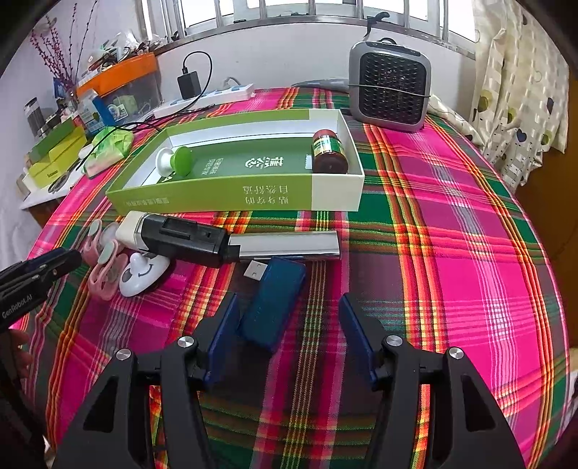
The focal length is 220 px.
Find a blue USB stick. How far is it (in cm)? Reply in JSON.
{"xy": [273, 307], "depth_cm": 11.3}
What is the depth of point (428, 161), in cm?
21.5
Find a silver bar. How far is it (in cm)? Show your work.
Pixel: (289, 245)
Opposite edges: (240, 247), (339, 243)
Span in the image = sqrt((339 - 240)^2 + (247 - 243)^2) = 99 px
Real span ≈ 6.4 cm
Distance = focal length * real span / span in the image = 220 * 6.4 / 99 = 14.2 cm
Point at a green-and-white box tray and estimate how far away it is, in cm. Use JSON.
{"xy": [235, 195], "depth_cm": 16.3}
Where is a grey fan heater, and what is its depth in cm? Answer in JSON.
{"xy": [390, 85], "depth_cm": 21.6}
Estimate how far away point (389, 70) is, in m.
0.200
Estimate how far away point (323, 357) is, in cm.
10.6
